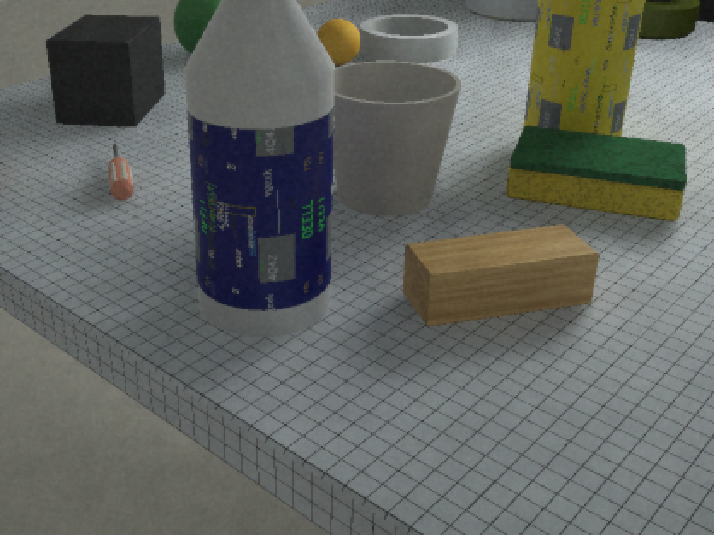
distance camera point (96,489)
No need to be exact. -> 162 cm
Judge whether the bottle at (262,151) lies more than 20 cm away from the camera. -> yes
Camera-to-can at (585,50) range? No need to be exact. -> 58 cm
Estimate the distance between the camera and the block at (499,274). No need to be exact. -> 43 cm
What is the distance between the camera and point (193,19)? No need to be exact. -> 78 cm
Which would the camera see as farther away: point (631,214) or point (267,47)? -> point (631,214)
